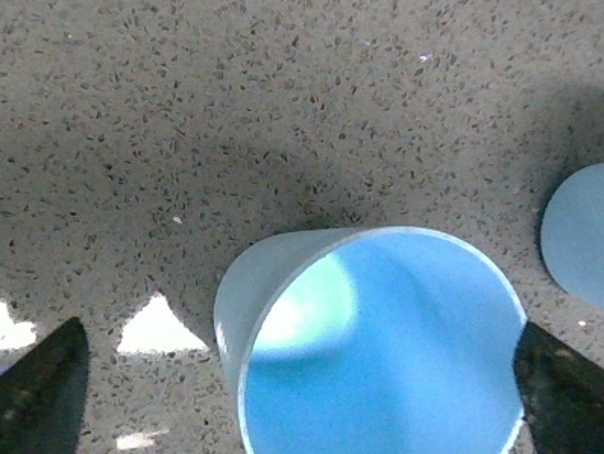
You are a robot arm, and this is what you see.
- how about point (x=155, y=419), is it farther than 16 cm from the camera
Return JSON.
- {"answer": true}
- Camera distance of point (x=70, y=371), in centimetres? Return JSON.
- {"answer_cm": 8.7}
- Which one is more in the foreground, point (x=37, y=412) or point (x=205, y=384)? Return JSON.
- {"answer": "point (x=37, y=412)"}
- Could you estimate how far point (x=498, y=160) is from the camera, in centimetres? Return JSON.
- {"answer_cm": 25.6}
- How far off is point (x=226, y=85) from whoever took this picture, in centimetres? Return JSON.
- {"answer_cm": 21.6}
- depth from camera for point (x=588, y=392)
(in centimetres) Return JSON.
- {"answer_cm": 8.5}
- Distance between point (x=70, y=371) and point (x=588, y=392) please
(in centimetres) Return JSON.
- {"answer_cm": 7.3}
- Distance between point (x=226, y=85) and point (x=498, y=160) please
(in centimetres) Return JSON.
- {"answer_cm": 11.6}
